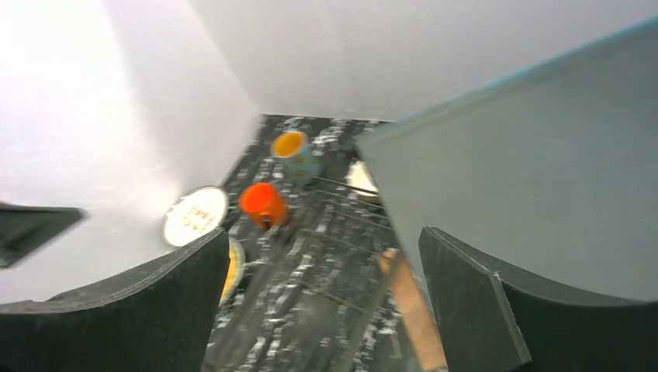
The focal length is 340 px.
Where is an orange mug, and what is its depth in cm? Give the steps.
Position in the image: (264, 205)
Opposite edges: (247, 187), (284, 224)
Apparent size = sqrt((284 - 247)**2 + (224 - 187)**2) = 52 px
Physical size ~ 12.1 cm
Distance = focal length * physical size / apparent size = 340 * 12.1 / 52 = 79.1 cm
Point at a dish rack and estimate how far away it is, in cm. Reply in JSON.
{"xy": [296, 325], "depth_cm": 64.8}
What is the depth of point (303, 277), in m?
0.706
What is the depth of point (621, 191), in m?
0.295
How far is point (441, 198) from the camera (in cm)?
33.0
